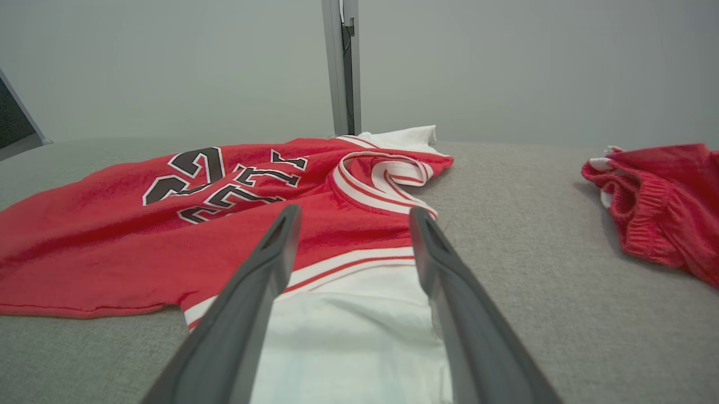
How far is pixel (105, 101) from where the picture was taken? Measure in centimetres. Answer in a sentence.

From where the picture was taken, pixel (105, 101) is about 72.3 cm away.

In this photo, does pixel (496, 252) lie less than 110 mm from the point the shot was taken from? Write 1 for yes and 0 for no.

0

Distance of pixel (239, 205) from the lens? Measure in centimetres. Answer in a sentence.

The estimated depth of pixel (239, 205) from the camera is 23.4 cm.

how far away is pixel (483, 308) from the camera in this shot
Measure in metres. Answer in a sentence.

In camera coordinates, pixel (483, 308) has a depth of 0.068 m.

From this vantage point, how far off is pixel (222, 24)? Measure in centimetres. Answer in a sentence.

Pixel (222, 24) lies at roughly 59.2 cm from the camera.

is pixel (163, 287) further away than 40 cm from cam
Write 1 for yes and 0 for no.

0

